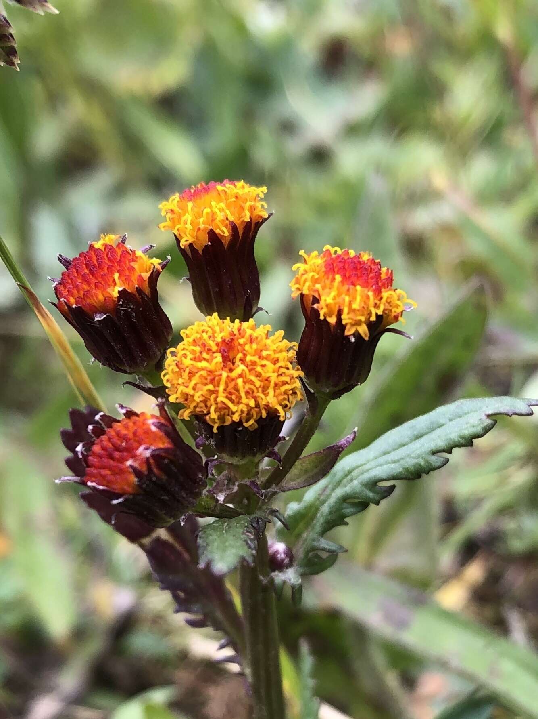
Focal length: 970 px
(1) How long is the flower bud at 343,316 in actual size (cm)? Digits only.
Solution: 1.3
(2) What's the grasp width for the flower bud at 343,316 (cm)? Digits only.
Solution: 0.9
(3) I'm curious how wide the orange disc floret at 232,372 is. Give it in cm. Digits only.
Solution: 1.1
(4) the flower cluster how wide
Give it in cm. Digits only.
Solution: 3.1
